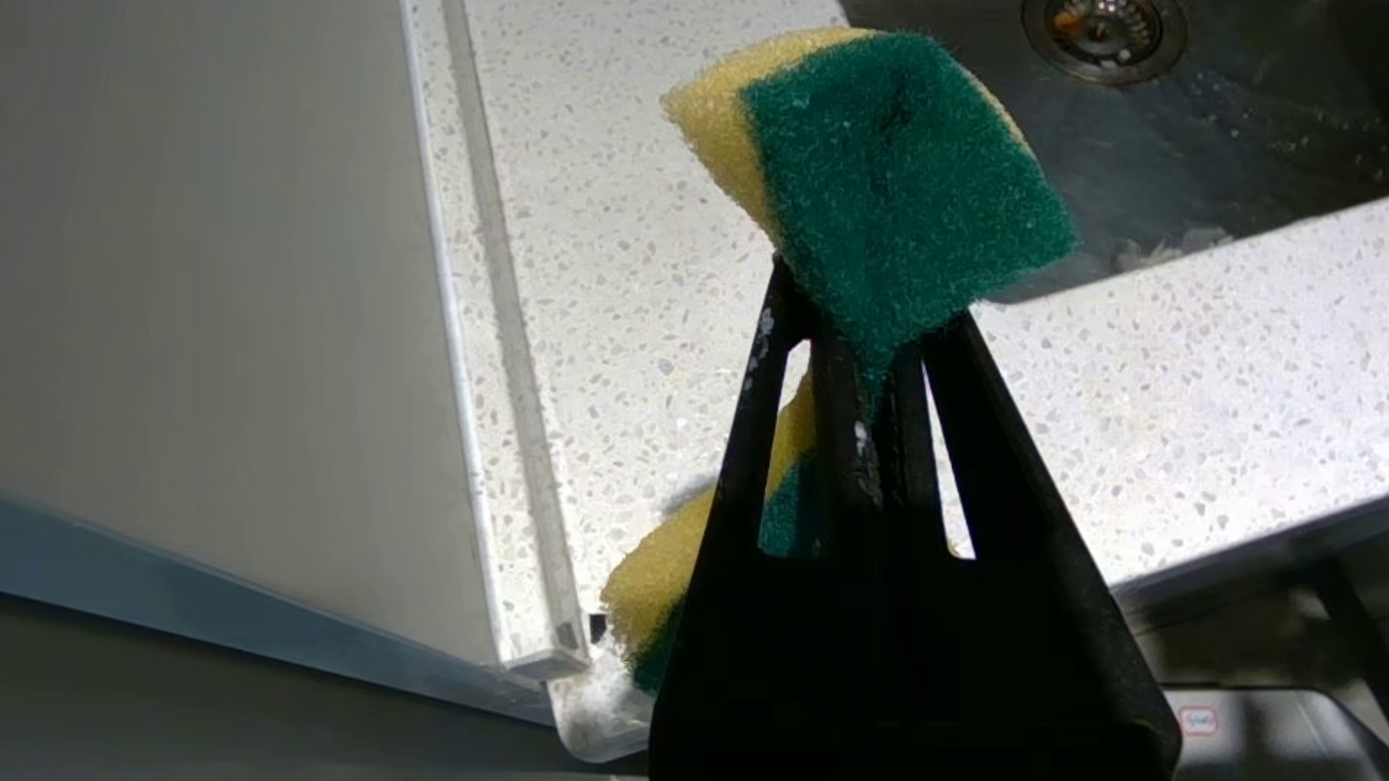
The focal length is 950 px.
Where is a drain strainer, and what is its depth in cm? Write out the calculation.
Position in the image: (1105, 21)
Edge pixels: (1023, 22), (1185, 22)
Span in pixels = 1185 - 1023 = 162 px
True span ~ 11.5 cm
Distance = focal length * true span / span in pixels = 950 * 11.5 / 162 = 67.4 cm
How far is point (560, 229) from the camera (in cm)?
33.9
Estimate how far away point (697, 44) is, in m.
0.377
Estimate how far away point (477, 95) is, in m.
0.355
